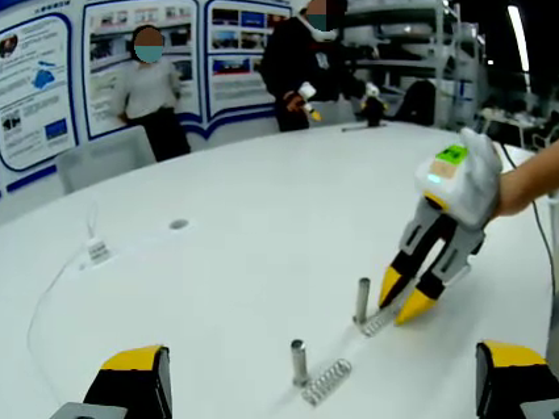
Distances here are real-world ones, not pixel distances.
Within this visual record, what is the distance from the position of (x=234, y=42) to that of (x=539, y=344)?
2.59m

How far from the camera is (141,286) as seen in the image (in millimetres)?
351

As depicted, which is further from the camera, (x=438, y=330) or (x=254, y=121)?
(x=254, y=121)

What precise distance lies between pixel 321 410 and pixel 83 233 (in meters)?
0.59

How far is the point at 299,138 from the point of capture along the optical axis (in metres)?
1.19

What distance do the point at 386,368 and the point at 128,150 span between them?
3.722 ft

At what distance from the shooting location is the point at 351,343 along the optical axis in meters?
0.25

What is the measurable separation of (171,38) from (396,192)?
6.800 ft

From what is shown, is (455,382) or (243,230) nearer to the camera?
(455,382)

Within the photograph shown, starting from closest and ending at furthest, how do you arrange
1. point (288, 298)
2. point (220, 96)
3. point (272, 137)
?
point (288, 298) < point (272, 137) < point (220, 96)

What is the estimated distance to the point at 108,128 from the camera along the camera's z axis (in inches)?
67.20

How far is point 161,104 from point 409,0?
2152 mm

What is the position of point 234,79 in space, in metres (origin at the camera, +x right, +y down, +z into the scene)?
(-0.418, -1.134, 2.239)

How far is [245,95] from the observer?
2.37 meters

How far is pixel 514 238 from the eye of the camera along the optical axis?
14.60 inches

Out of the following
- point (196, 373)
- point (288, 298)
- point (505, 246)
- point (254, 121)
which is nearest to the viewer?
point (196, 373)

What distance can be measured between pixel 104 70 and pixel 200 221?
1.82m

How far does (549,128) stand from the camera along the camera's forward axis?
218.0cm

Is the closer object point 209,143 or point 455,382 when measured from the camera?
point 455,382

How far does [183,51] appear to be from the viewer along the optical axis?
6.119 feet

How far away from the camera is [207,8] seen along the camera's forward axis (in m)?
1.81

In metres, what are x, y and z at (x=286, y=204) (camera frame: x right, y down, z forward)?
(0.013, -0.011, 0.566)

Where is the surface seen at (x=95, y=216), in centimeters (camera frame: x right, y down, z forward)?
(-46.5, 1.2, 59.0)
